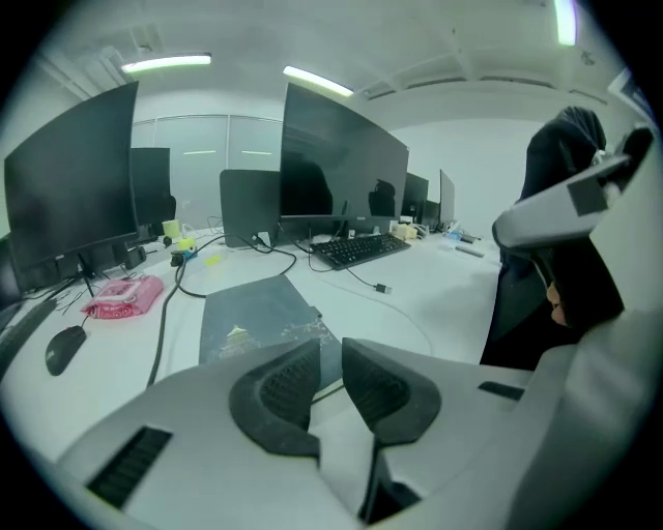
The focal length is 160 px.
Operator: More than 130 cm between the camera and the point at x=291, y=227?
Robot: No
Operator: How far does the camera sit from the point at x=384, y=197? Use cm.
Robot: Close to 62.9 cm.
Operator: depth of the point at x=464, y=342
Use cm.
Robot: It's about 17.8 cm away.
